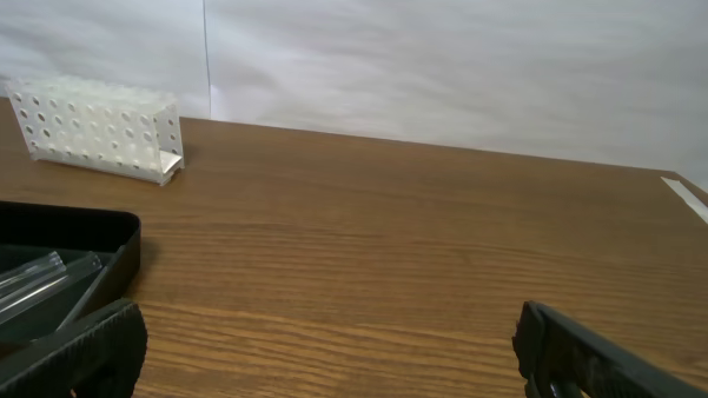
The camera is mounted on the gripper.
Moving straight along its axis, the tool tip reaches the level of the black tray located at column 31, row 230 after 0.208 metres.
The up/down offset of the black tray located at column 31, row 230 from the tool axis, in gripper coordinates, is 0.104 metres down.
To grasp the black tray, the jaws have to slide left.
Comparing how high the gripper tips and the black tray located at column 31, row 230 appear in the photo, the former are lower.
